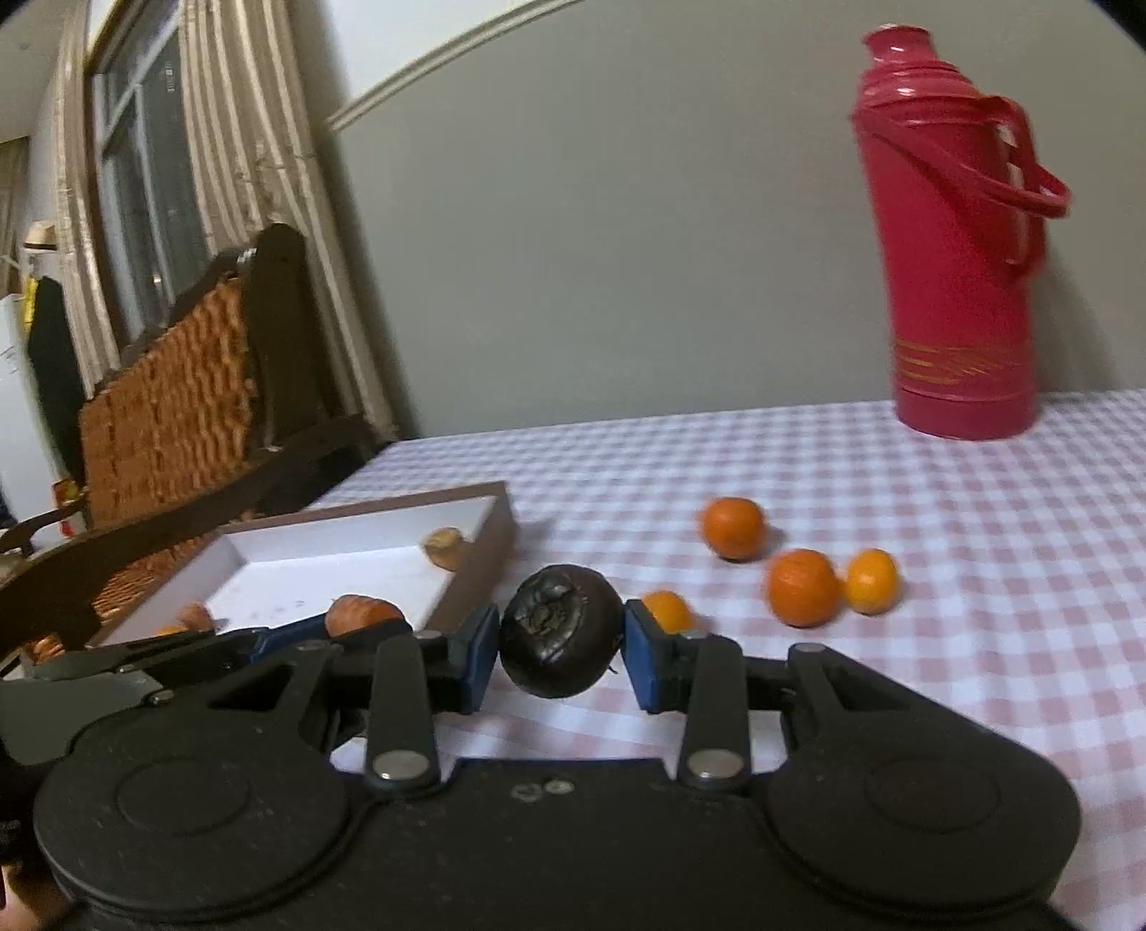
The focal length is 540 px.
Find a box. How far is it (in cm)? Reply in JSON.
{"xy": [276, 570], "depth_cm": 45.0}
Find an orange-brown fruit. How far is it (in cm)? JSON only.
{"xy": [734, 525], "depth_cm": 29.4}
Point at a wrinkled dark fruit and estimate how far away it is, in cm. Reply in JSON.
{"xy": [563, 625], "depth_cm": 13.1}
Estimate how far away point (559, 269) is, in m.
0.619
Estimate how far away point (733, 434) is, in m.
0.495
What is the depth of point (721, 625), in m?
0.260
